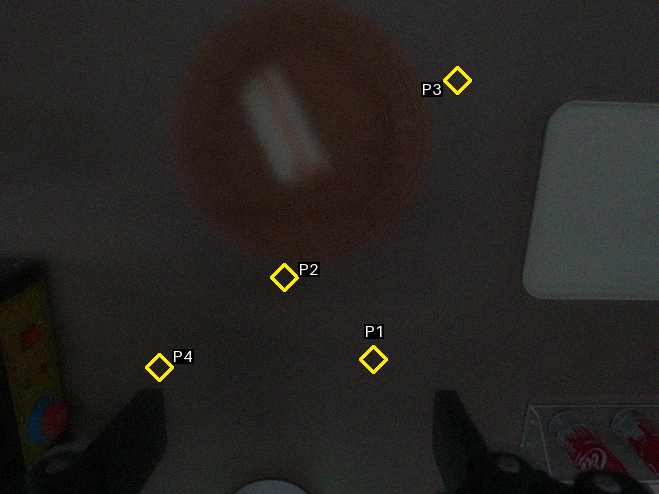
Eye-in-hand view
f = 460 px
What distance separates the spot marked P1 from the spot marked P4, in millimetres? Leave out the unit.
311

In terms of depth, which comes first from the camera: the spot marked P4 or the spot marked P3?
spot marked P3

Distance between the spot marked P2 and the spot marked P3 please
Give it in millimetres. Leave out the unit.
336

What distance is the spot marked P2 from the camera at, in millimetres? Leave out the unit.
627

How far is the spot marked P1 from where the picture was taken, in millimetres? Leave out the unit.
667

